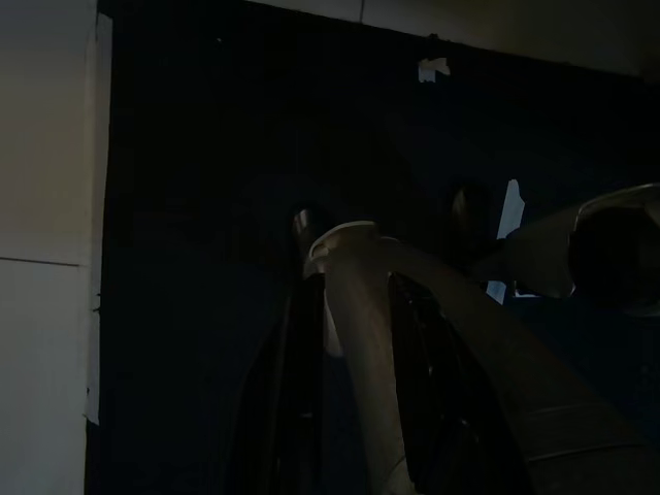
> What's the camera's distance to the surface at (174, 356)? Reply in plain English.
It's about 624 millimeters away.
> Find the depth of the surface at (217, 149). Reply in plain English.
Approximately 590 millimeters.
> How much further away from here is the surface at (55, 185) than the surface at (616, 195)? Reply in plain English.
It's 224 millimeters farther away.
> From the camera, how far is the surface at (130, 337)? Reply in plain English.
The surface at (130, 337) sits about 613 millimeters away.
